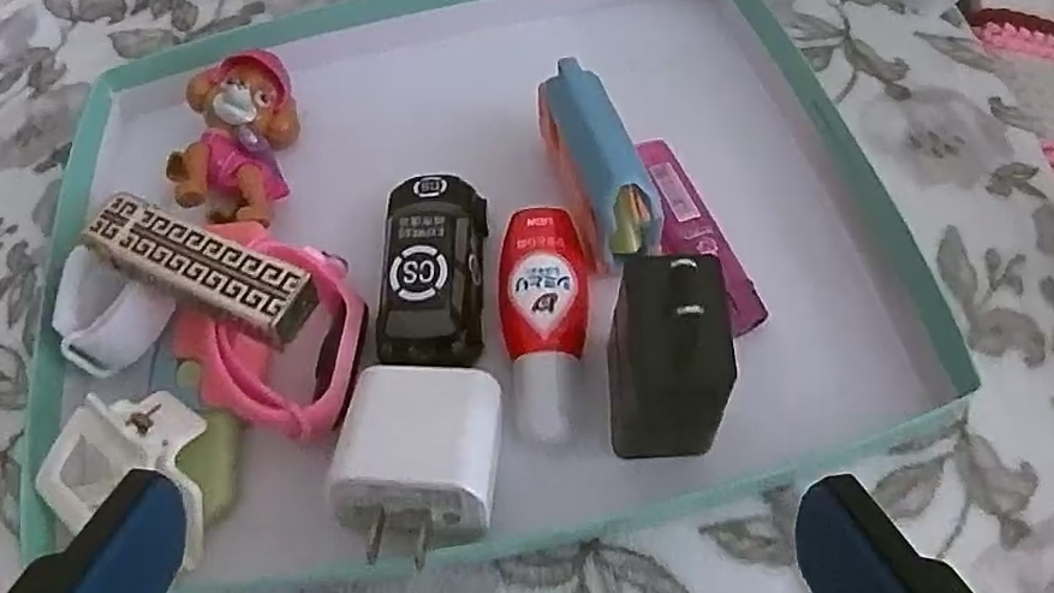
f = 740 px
(1) If this photo were flipped horizontally, which side of the white clip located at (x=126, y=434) would the white charger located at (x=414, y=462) appear on, right or left?
Solution: Left
(2) Someone behind the camera is looking at the white clip. Which way should they turn their head to see the white charger, right or left?
Solution: Right
(3) If the image were flipped top to bottom before planning, on which side, left or right, would the pink watch appear?
Solution: Left
(4) Which side, left or right, should the arm veer to deliberately nudge the pink watch?
Solution: Left
